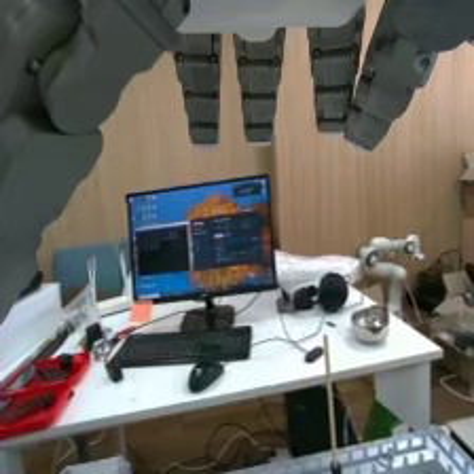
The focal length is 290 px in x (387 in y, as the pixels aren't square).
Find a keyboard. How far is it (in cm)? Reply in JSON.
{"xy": [233, 343], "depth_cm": 91.6}
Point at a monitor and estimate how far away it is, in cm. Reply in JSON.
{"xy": [206, 240], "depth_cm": 109.6}
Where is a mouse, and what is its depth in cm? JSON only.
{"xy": [204, 375], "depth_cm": 75.9}
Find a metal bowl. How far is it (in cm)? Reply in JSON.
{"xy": [369, 324], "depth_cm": 85.4}
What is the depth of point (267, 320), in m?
1.073
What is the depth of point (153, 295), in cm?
110.3
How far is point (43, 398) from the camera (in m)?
0.768
